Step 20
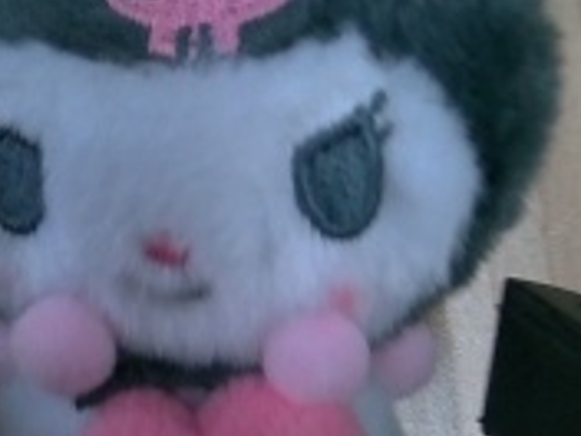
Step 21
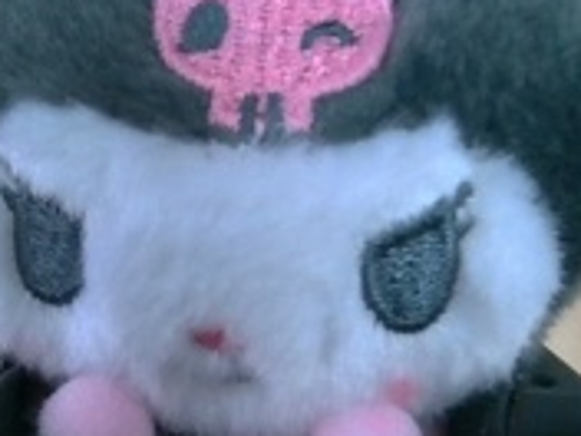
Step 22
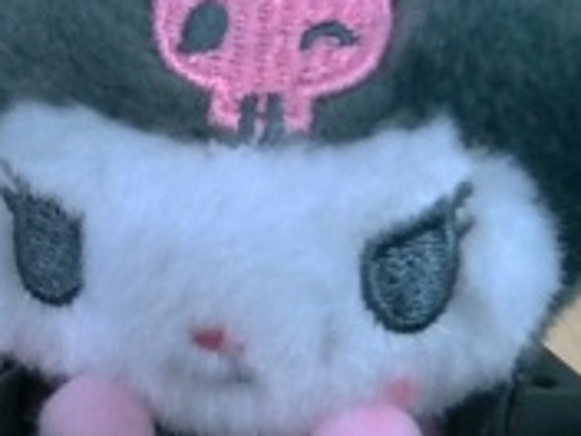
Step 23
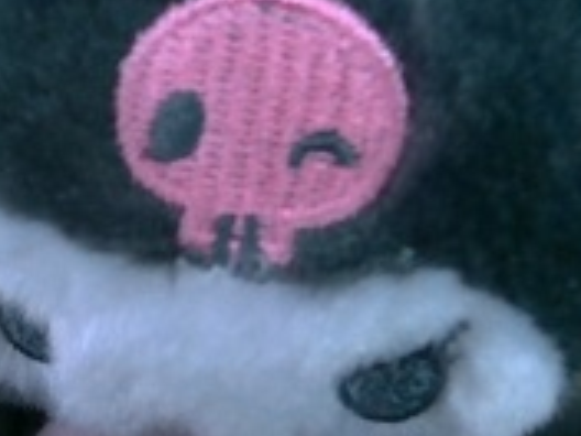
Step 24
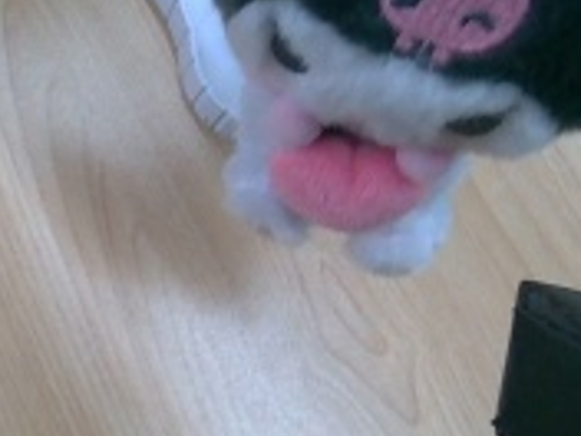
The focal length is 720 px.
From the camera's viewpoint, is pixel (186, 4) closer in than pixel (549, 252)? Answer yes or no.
yes
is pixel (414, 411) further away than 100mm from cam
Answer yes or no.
yes
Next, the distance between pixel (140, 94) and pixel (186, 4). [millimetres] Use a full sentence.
From pixel (140, 94) to pixel (186, 4) it is 32mm.
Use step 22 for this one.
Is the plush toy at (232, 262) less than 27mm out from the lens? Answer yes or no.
no
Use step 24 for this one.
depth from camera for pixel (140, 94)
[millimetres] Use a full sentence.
From the lens, pixel (140, 94) is about 230mm away.
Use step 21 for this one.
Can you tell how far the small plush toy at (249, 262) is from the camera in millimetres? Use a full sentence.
Looking through the camera, the small plush toy at (249, 262) is about 67mm away.
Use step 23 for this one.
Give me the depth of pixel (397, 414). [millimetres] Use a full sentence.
The distance from the camera to pixel (397, 414) is 71mm.
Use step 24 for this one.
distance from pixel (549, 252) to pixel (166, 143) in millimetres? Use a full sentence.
The direct distance between pixel (549, 252) and pixel (166, 143) works out to 140mm.
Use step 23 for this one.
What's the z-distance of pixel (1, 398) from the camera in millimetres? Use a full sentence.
Pixel (1, 398) lies at roughly 71mm from the camera.
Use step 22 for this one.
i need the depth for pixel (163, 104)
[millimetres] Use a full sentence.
Measured from the camera, pixel (163, 104) is 65mm away.
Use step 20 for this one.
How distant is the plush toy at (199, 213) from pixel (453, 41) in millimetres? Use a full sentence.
Pixel (453, 41) and the plush toy at (199, 213) are 27mm apart.
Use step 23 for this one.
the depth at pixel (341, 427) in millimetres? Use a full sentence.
In camera coordinates, pixel (341, 427) has a depth of 71mm.
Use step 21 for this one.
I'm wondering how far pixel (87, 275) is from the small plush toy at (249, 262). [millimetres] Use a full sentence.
The Euclidean distance from the small plush toy at (249, 262) to pixel (87, 275) measures 16mm.
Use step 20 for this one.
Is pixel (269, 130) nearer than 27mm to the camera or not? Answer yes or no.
no
